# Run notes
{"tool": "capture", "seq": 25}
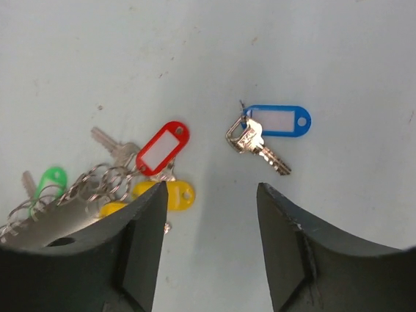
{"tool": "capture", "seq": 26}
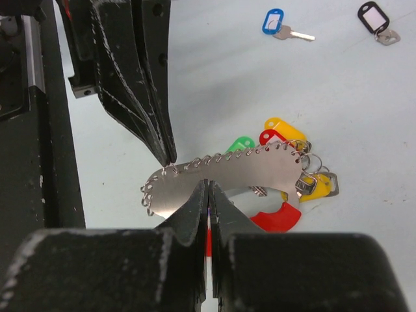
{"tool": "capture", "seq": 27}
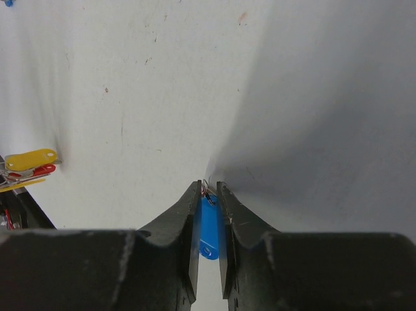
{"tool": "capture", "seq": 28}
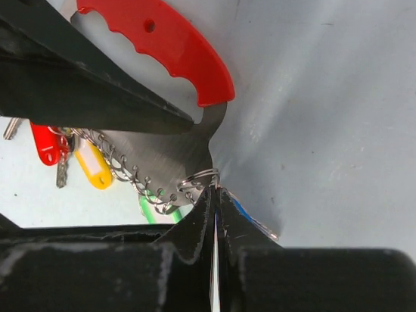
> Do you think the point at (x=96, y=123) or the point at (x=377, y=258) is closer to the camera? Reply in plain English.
For the point at (x=96, y=123) versus the point at (x=377, y=258), closer to the camera is the point at (x=377, y=258).
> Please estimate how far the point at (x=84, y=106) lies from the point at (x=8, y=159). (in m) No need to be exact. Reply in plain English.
The point at (x=8, y=159) lies at a distance from the point at (x=84, y=106) of about 0.16m.
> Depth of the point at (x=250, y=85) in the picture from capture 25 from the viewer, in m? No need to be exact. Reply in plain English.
As far as I can tell, the point at (x=250, y=85) in the picture from capture 25 is 0.21m from the camera.
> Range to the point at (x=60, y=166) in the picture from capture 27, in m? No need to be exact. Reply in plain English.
The point at (x=60, y=166) in the picture from capture 27 has a depth from the camera of 0.31m.
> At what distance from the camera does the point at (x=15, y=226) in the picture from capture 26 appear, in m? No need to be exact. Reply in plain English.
The point at (x=15, y=226) in the picture from capture 26 appears at a camera distance of 0.27m.
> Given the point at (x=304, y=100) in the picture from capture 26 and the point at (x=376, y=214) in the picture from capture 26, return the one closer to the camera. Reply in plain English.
Depth-wise, of the point at (x=304, y=100) in the picture from capture 26 and the point at (x=376, y=214) in the picture from capture 26, the nearer is the point at (x=376, y=214) in the picture from capture 26.
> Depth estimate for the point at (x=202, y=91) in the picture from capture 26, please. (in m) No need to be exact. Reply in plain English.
From the lens, the point at (x=202, y=91) in the picture from capture 26 is about 0.31m away.
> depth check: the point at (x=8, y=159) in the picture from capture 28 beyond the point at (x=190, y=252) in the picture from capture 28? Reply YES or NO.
YES
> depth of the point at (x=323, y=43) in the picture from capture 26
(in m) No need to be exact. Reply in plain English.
The z-distance from the camera to the point at (x=323, y=43) in the picture from capture 26 is 0.32m.
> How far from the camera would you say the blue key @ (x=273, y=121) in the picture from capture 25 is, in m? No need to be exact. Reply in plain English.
The depth of the blue key @ (x=273, y=121) in the picture from capture 25 is 0.21m.
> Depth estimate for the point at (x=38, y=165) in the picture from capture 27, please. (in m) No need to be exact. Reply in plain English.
The distance from the camera to the point at (x=38, y=165) in the picture from capture 27 is 0.28m.
